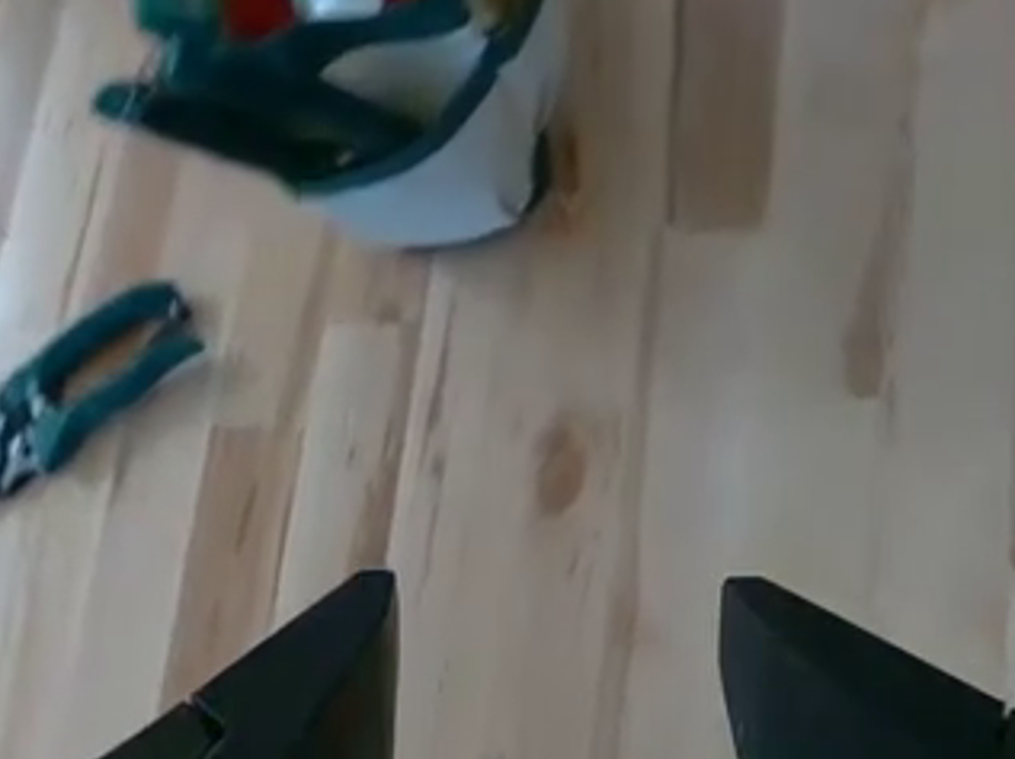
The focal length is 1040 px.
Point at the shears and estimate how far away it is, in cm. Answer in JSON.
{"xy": [56, 405], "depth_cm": 45.5}
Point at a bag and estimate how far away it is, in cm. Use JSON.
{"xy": [389, 91], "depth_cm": 31.9}
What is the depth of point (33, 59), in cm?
52.3
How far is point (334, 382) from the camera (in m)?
0.430
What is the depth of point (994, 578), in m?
0.343
